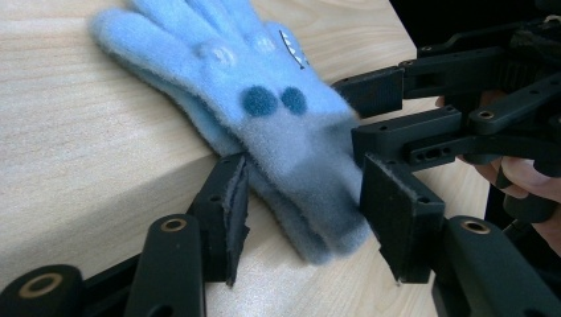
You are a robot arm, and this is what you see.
The spot at pixel 208,61 lies at roughly 9.8 centimetres from the camera.
The picture puts the glove seen at 291,139 at a depth of 10.6 centimetres.
In the real scene, the spot at pixel 267,52 and the spot at pixel 126,219 are separated by 8.4 centimetres, point to point.
The spot at pixel 43,188 has a depth from the camera of 7.4 centimetres.
The camera is separated from the spot at pixel 131,81 by 10.0 centimetres.
Seen from the camera, the spot at pixel 246,296 lies at a depth of 9.9 centimetres.
